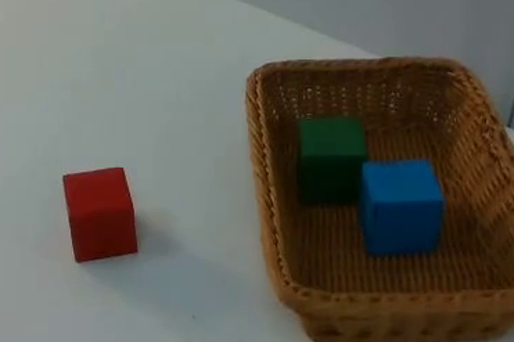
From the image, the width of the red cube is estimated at 4.7 cm.
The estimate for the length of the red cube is 6.7 cm.
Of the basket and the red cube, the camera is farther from the red cube.
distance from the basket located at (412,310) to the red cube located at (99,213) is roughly 23.4 cm
